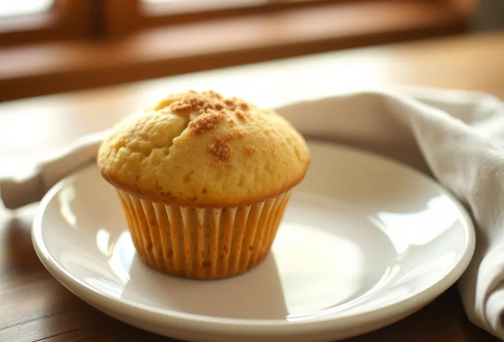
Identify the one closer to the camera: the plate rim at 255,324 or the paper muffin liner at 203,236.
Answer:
The plate rim.
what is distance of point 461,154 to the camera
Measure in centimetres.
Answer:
About 38.5cm.
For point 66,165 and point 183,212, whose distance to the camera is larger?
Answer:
Point 66,165.
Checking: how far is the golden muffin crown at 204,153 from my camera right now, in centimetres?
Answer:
About 34.4cm.
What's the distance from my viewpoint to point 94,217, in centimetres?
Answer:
About 39.0cm.
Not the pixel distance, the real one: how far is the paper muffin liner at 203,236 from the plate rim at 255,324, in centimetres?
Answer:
About 6.3cm.
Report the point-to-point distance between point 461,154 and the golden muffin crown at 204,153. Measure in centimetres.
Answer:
About 11.3cm.
